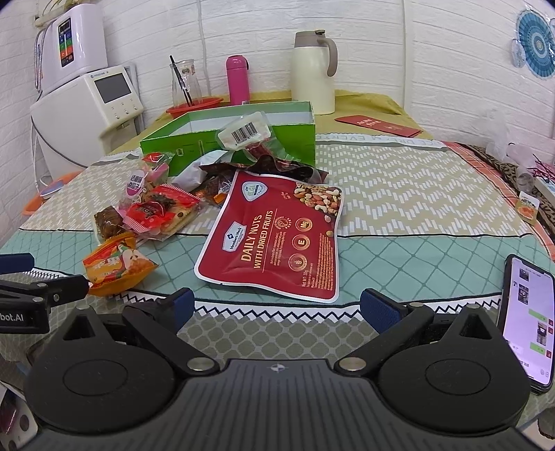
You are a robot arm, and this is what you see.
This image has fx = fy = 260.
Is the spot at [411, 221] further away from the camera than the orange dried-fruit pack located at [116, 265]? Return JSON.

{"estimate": true}

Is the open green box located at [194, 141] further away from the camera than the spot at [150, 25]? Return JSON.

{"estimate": false}

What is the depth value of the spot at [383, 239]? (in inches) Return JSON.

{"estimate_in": 9.2}

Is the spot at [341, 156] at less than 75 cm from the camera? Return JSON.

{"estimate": true}

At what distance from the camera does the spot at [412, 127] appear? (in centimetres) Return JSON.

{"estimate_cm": 57.5}

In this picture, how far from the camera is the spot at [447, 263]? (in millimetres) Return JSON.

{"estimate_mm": 199}

